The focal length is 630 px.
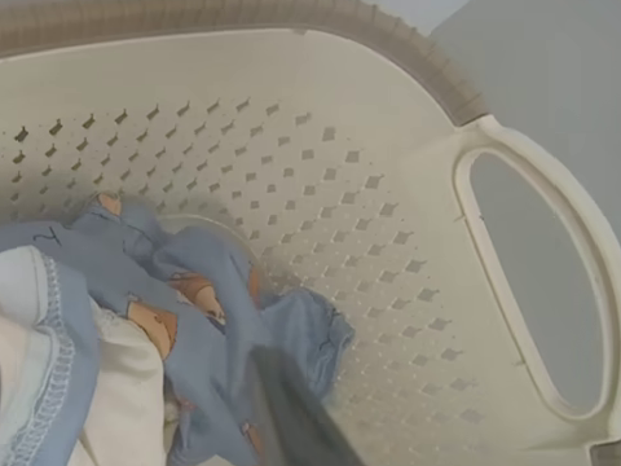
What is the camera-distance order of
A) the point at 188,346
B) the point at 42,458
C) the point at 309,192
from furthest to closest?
the point at 309,192 → the point at 188,346 → the point at 42,458

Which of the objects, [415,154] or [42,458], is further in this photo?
[415,154]

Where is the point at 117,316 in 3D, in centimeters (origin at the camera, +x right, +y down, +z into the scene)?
(-7.0, 3.1, 22.6)

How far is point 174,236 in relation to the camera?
0.980 ft

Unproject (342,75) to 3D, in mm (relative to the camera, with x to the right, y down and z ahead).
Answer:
(10, -57, 249)

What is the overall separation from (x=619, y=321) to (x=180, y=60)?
0.16 m

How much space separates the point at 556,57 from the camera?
504mm

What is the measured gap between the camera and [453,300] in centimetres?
27.1

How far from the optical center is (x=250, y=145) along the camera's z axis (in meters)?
0.27

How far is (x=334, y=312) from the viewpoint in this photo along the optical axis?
1.050ft

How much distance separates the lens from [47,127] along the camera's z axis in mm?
214

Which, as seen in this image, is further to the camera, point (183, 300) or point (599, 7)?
point (599, 7)

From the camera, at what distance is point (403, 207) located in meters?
0.27

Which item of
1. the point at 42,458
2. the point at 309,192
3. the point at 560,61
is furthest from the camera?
the point at 560,61

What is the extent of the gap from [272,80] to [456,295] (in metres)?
0.11

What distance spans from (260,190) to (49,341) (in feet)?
0.44

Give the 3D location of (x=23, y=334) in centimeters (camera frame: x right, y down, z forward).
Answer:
(-9.0, 3.2, 18.7)

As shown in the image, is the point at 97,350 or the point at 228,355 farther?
the point at 228,355

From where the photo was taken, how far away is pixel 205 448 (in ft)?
0.93

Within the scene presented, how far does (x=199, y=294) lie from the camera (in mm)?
276

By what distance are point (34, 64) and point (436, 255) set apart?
16.8 cm

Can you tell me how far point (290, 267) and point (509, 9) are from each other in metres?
0.28

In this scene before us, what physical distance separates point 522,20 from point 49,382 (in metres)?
0.43
